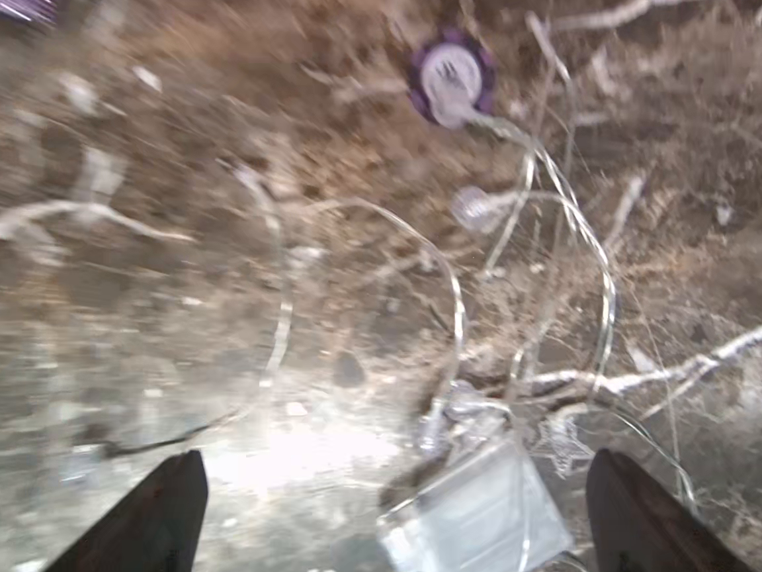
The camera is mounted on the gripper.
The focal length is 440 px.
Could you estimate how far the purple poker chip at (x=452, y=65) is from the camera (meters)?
0.206 m
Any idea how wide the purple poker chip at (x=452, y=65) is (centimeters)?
4.1 cm
